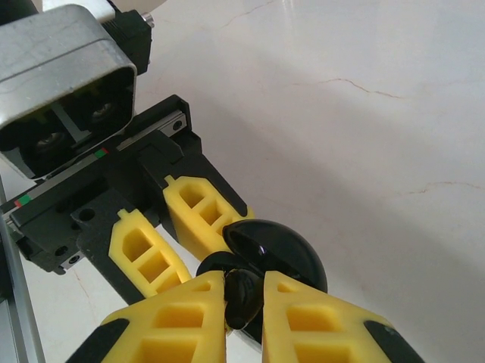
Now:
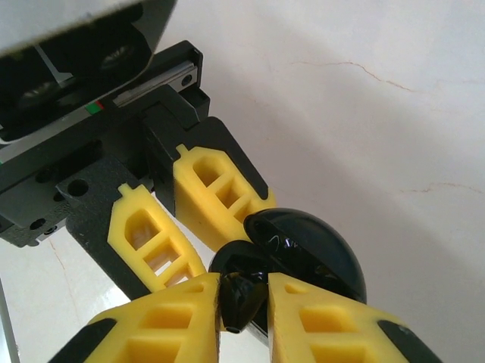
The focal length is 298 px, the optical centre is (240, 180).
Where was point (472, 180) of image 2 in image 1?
[468, 176]
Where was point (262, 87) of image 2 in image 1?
[258, 111]
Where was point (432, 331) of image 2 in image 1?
[443, 330]
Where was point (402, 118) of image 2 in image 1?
[393, 124]
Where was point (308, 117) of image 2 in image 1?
[302, 134]
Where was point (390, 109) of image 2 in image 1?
[380, 117]
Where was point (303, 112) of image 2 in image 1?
[298, 129]
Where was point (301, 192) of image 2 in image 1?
[301, 205]
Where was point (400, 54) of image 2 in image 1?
[385, 65]
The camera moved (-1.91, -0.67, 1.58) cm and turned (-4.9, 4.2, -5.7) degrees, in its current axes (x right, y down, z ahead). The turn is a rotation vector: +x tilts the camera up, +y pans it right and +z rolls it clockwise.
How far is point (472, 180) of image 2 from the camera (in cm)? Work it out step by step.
Same point in image 1: (468, 176)
Lens distortion: small
Corrected for the turn = (468, 176) rotated by (4.9, -4.2, 5.7) degrees = (436, 172)
Parallax in x = 436 - 472 = -36 px
Pixels from centre = 436 - 240 = 196 px
Depth = (focal length × move right - pixels from centre × move ahead) / parallax = (298 × (-1.91) - 196 × 1.58) / (-36) = (-569.18 - 309.68) / (-36) = -878.86 / (-36) = 24.4 cm
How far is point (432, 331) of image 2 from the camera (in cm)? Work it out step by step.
Same point in image 1: (443, 330)
Lens distortion: small
Corrected for the turn = (443, 330) rotated by (4.9, -4.2, 5.7) degrees = (392, 310)
Parallax in x = 392 - 432 = -40 px
Pixels from centre = 392 - 240 = 152 px
Depth = (focal length × move right - pixels from centre × move ahead) / parallax = (298 × (-1.91) - 152 × 1.58) / (-40) = (-569.18 - 240.16) / (-40) = -809.34 / (-40) = 20.2 cm
